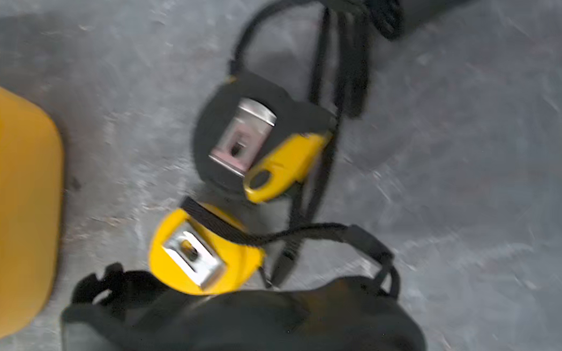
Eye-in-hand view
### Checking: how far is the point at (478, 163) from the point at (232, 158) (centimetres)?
Looks like 12.6 cm.

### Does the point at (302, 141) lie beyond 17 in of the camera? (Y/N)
N

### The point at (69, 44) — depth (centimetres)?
Depth: 24.6 cm.

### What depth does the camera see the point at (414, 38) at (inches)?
Maybe 8.2 in.

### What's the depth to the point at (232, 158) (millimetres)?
It's 180 mm away.

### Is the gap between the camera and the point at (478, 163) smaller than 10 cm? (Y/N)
N

